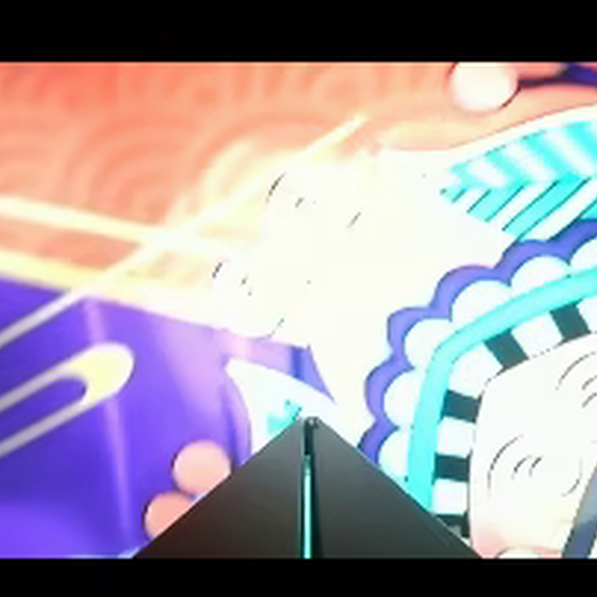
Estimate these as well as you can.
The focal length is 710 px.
The point at (90, 495) closer than the point at (580, 385)? Return JSON.
Answer: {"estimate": false}
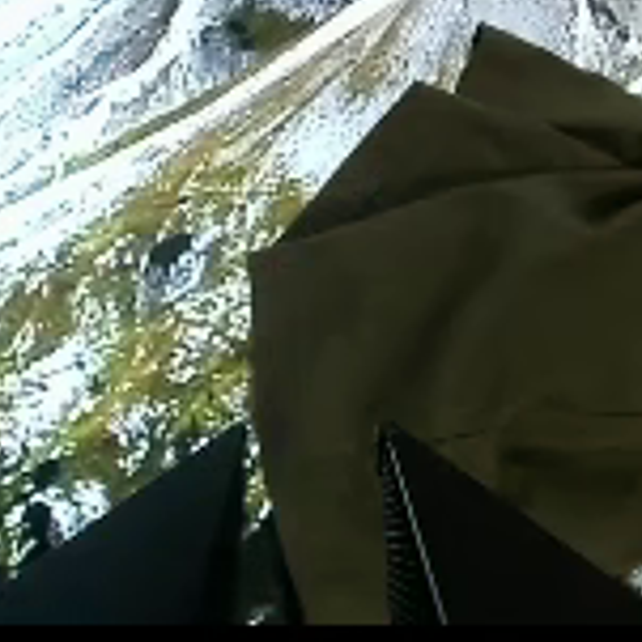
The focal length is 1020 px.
The point at (346, 482) closer than the point at (529, 19)? Return JSON.
Answer: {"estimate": true}
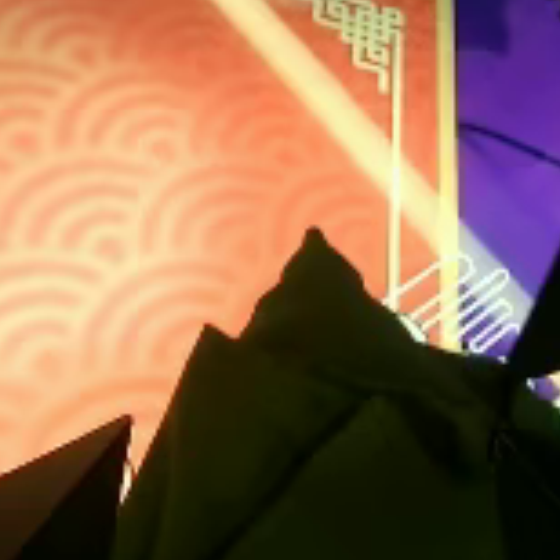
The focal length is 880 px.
The point at (460, 150) closer than the point at (30, 230)? Return JSON.
Answer: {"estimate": false}
